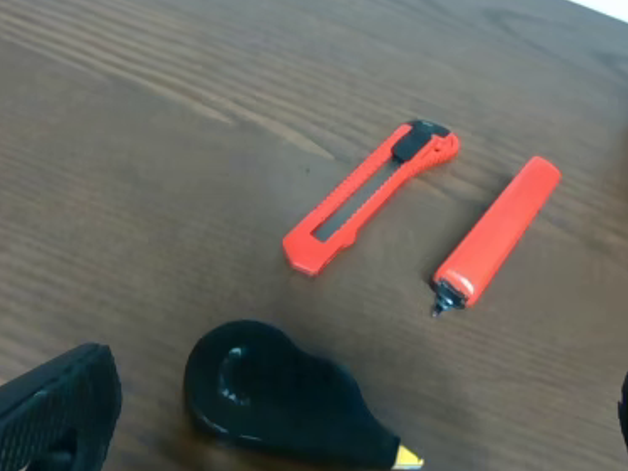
For the red cutter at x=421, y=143 to come late in a sideways sweep across the picture, which side should the sweep start on, left or right?
Answer:
Left
Should someone behind the camera, looking the same way, grab the red cutter with their left or right hand if they want to reach across their body?
Answer:
Left
